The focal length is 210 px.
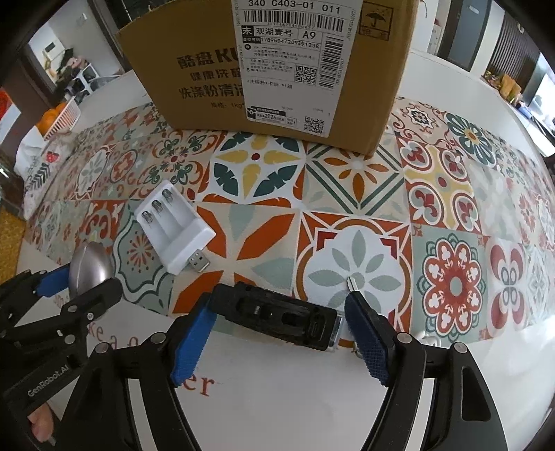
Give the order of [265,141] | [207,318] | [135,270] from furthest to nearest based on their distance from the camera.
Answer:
[265,141]
[135,270]
[207,318]

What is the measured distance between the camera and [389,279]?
140 millimetres

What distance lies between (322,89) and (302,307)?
0.476 feet

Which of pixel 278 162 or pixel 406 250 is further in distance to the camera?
pixel 278 162

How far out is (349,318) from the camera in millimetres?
110

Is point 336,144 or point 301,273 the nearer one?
point 301,273

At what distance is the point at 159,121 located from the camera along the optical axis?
0.763 feet

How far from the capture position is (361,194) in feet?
0.537

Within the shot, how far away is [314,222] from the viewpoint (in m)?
0.160

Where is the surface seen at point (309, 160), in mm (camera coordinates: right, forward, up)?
(26, 180, 69)

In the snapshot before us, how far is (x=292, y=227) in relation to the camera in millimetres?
160

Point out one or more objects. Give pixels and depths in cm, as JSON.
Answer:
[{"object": "large cardboard box", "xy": [278, 69], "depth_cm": 11.6}, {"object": "white three-slot battery charger", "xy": [173, 229], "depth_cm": 16.2}]

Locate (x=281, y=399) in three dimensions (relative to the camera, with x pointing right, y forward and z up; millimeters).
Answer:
(1, 120, -113)

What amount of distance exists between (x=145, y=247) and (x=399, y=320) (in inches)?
8.65

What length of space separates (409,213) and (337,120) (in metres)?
0.096

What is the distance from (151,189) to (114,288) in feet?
0.378

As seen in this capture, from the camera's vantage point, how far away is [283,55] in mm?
103

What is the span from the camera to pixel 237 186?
0.178 metres
